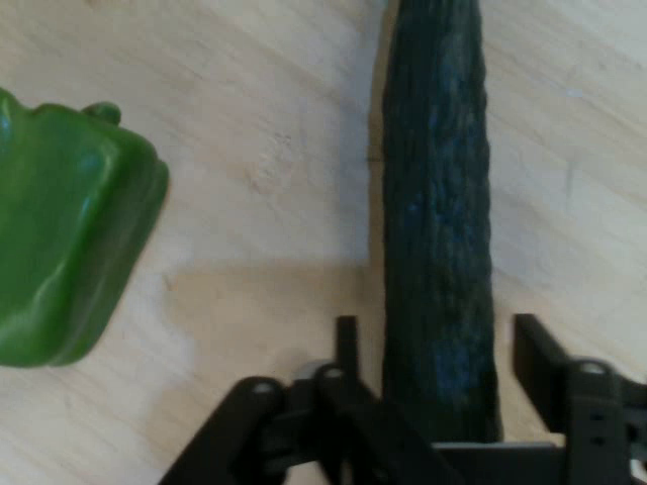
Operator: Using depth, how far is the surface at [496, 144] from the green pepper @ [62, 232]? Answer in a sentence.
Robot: The Euclidean distance from the surface at [496, 144] to the green pepper @ [62, 232] measures 14.9 centimetres.
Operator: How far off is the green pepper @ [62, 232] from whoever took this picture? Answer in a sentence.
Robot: The depth of the green pepper @ [62, 232] is 17.4 centimetres.
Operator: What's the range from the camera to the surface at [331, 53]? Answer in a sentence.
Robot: From the viewpoint of this photo, the surface at [331, 53] is 22.6 centimetres away.
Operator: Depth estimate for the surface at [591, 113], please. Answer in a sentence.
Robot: Relative to the camera, the surface at [591, 113] sits at a depth of 22.3 centimetres.
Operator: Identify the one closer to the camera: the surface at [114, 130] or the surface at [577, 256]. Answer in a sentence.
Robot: Of the surface at [577, 256] and the surface at [114, 130], the one nearer the lens is the surface at [114, 130].
